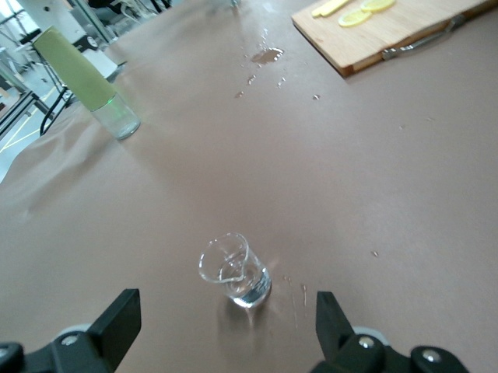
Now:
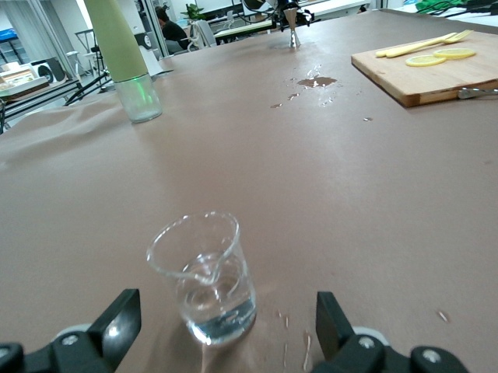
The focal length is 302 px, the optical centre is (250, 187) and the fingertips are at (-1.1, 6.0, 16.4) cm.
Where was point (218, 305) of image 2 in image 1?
[247, 284]
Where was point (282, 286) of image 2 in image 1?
[282, 259]
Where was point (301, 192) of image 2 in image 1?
[280, 183]
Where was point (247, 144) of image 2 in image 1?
[227, 144]
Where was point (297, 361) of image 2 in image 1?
[300, 302]
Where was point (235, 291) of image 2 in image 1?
[256, 274]
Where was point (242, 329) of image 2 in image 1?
[265, 293]
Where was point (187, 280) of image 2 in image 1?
[227, 281]
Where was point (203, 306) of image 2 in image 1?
[240, 289]
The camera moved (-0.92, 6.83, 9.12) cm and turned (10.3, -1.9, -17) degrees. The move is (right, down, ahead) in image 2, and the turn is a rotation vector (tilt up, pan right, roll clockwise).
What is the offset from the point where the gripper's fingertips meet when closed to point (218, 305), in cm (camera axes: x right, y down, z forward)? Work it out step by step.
Match in image 1: (247, 284)
Lens distortion: small
With the camera's turn undone = (247, 284) rotated by (-10.3, 1.9, 17) degrees = (218, 343)
Shift in y = 343 - 305 = 38 px
Pixels from centre = 343 - 187 = 156 px
Depth = (focal length × move down - pixels from centre × move ahead) / shift = (302 × 6.83 - 156 × 9.12) / 38 = (2062.66 - 1422.72) / 38 = 639.94 / 38 = 16.8 cm
Right of the camera = (x - centre x) × depth / focal length = (218 - 250) × 16.8 / 302 = -1.8 cm
Down from the camera = (y - centre y) × depth / focal length = (305 - 187) × 16.8 / 302 = 6.6 cm
From the fingertips = (right, down, depth) - fingertips = (-1.8, 6.6, 16.8) - (-1.1, 6.0, 16.4) = (-0.7, 0.6, 0.4) cm
If I closed now, would that point be between the fingertips? yes
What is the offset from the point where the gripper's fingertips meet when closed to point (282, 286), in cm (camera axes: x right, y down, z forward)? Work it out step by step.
Match in image 1: (282, 259)
Lens distortion: small
With the camera's turn undone = (282, 259) rotated by (-10.3, 1.9, 17) degrees = (262, 328)
Shift in y = 328 - 286 = 42 px
Pixels from centre = 328 - 187 = 141 px
Depth = (focal length × move down - pixels from centre × move ahead) / shift = (302 × 6.83 - 141 × 9.12) / 42 = (2062.66 - 1285.92) / 42 = 776.74 / 42 = 18.5 cm
Right of the camera = (x - centre x) × depth / focal length = (282 - 250) × 18.5 / 302 = 2.0 cm
Down from the camera = (y - centre y) × depth / focal length = (286 - 187) × 18.5 / 302 = 6.1 cm
From the fingertips = (right, down, depth) - fingertips = (2.0, 6.1, 18.5) - (-1.1, 6.0, 16.4) = (3.1, 0.1, 2.1) cm
If I closed now, would that point be between the fingertips? no
